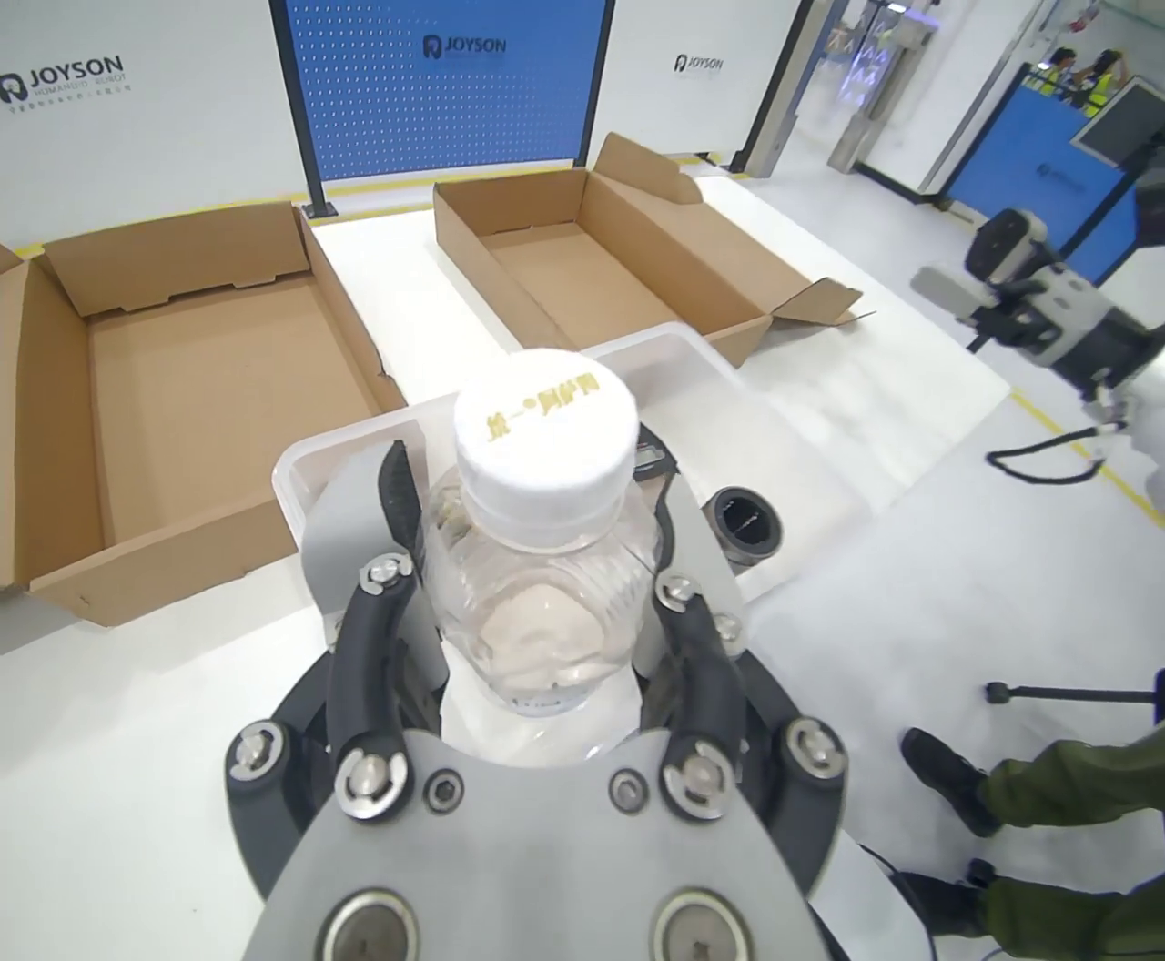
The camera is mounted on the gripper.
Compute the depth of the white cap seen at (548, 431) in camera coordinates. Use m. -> approx. 0.081 metres
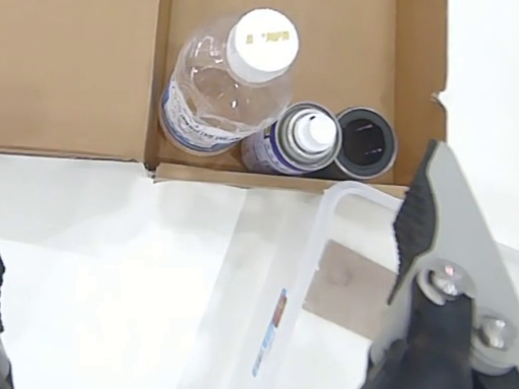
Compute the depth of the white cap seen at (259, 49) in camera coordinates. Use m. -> approx. 0.212 metres
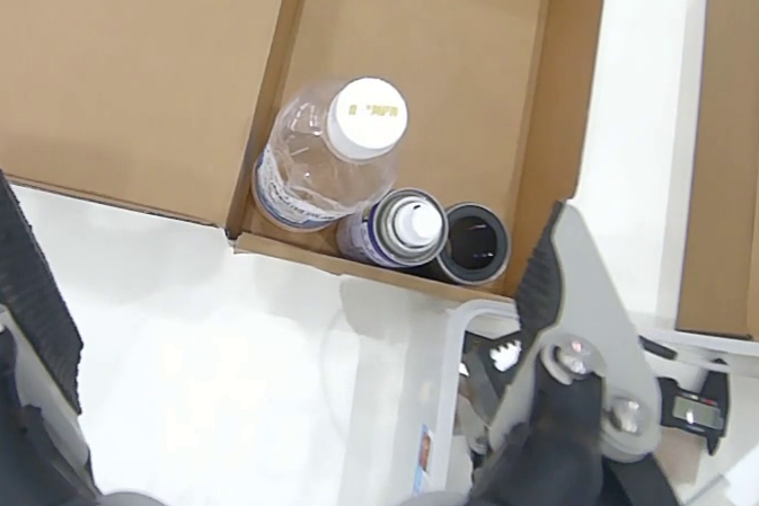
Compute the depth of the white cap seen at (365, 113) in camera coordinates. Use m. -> approx. 0.212 metres
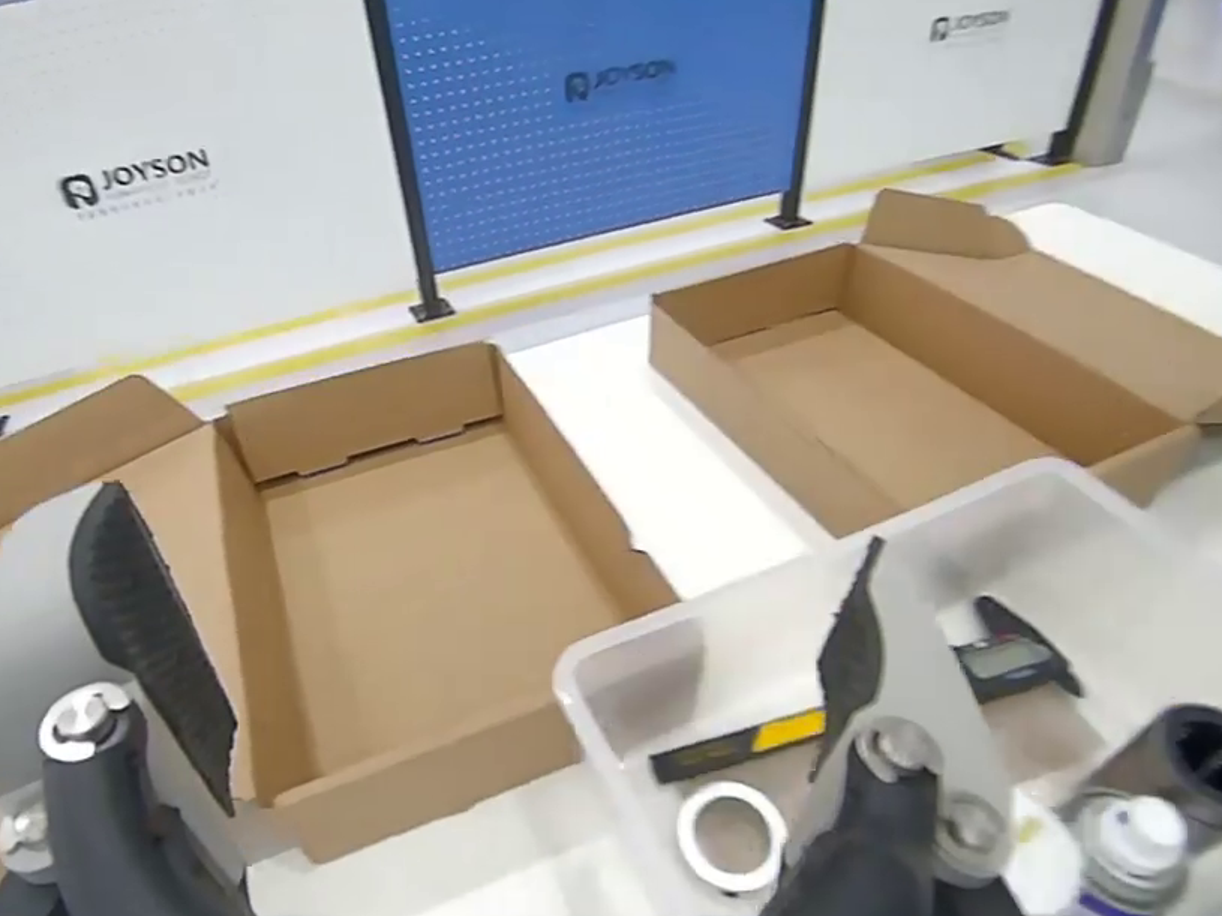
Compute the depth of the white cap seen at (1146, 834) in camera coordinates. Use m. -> approx. 0.217 metres
